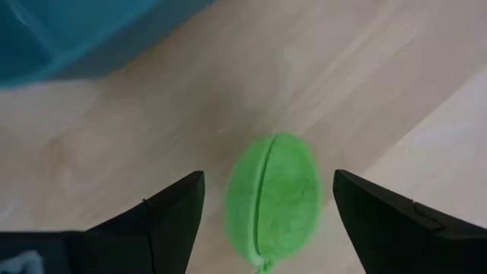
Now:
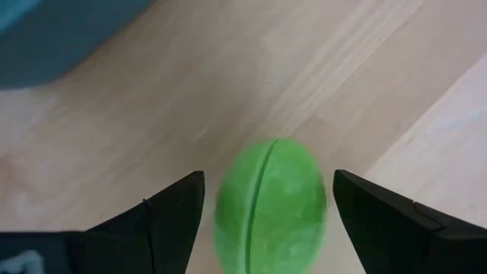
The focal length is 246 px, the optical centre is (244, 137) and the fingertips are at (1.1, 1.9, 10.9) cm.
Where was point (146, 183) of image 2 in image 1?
[171, 170]
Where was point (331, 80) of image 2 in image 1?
[338, 90]
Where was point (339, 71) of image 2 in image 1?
[346, 83]
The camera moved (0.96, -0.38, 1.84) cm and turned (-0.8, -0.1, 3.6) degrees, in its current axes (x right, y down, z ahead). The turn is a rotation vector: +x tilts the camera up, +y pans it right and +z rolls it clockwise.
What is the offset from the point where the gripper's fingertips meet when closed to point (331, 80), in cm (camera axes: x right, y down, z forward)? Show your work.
Match in image 1: (338, 90)
Lens distortion: small
Corrected for the turn = (338, 90) rotated by (0.8, 0.1, -3.6) degrees = (336, 81)
Parallax in x = 336 - 331 = 5 px, too small to triangulate
Depth ≈ 12.4 cm
Right of the camera = (x - centre x) · depth / focal length = (331 - 244) · 12.4 / 246 = 4.4 cm
Down from the camera = (y - centre y) · depth / focal length = (80 - 137) · 12.4 / 246 = -2.9 cm
From the fingertips = (right, down, depth) - fingertips = (4.4, -2.9, 12.4) - (1.1, 1.9, 10.9) = (3.3, -4.8, 1.5) cm
Would closing now pinch that exact spot? no
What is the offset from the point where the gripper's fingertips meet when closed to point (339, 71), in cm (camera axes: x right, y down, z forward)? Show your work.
Match in image 1: (346, 83)
Lens distortion: small
Corrected for the turn = (346, 83) rotated by (0.8, 0.1, -3.6) degrees = (343, 73)
Parallax in x = 343 - 339 = 4 px, too small to triangulate
Depth ≈ 12.4 cm
Right of the camera = (x - centre x) · depth / focal length = (339 - 244) · 12.4 / 246 = 4.8 cm
Down from the camera = (y - centre y) · depth / focal length = (71 - 137) · 12.4 / 246 = -3.3 cm
From the fingertips = (right, down, depth) - fingertips = (4.8, -3.3, 12.4) - (1.1, 1.9, 10.9) = (3.7, -5.2, 1.5) cm
Would closing now pinch that exact spot? no
